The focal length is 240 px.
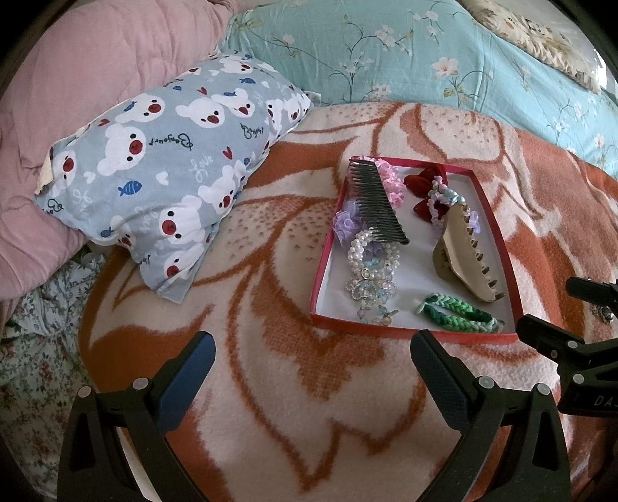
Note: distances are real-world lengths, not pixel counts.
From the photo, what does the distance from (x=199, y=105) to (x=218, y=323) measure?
340 millimetres

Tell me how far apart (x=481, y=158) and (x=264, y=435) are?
0.62 m

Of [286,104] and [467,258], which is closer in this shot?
[467,258]

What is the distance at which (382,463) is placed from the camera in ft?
0.51

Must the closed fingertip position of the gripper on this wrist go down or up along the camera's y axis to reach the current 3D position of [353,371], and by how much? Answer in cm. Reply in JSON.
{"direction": "down", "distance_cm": 7.0}

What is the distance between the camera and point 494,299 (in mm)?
217

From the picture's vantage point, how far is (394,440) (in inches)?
6.57

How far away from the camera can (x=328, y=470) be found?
0.527 feet

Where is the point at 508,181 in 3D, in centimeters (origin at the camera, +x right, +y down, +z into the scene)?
(41.5, -17.5, 36.1)

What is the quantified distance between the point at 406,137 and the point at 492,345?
0.46m

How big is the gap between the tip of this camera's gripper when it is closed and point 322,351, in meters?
0.12

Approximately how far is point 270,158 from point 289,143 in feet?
0.22

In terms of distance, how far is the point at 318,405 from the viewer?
203 millimetres

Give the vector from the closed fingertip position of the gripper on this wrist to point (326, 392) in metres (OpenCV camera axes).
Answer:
(0.014, 0.089, 0.079)

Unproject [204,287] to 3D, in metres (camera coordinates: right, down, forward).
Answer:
(-0.154, 0.033, 0.319)

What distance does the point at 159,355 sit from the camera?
257 millimetres

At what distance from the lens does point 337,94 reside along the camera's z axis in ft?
1.72

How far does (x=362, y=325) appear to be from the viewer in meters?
0.23

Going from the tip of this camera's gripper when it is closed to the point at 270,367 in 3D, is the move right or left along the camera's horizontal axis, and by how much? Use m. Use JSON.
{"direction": "left", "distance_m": 0.044}

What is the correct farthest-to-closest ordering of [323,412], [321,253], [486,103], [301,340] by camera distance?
[486,103], [321,253], [301,340], [323,412]

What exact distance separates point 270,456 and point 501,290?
319mm

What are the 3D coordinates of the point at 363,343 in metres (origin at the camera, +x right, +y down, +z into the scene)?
(0.053, 0.081, 0.236)

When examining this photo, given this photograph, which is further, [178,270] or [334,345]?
[178,270]

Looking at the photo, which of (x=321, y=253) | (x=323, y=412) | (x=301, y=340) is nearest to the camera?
(x=323, y=412)

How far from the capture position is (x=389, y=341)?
0.757 feet

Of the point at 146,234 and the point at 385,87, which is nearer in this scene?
the point at 146,234

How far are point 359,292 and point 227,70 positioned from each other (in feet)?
1.65
